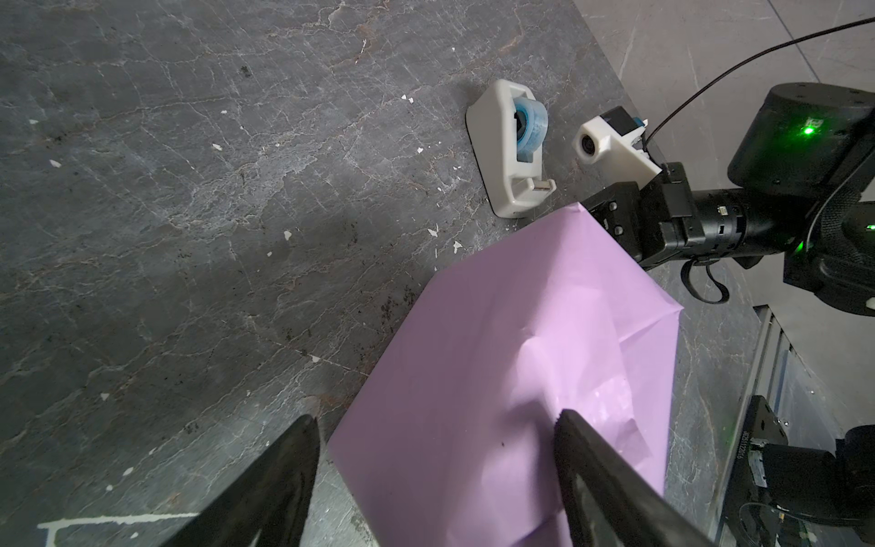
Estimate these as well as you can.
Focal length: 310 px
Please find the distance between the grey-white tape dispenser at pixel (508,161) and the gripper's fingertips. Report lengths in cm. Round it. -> about 24 centimetres
